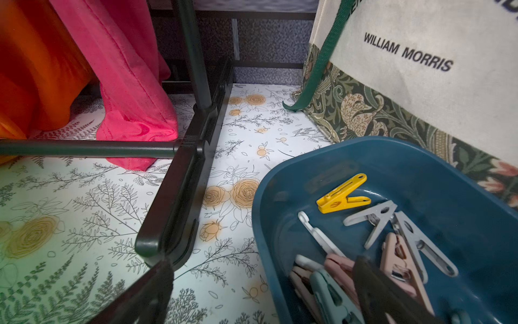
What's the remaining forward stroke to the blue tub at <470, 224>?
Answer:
42 millimetres
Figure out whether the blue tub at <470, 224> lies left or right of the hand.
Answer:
right
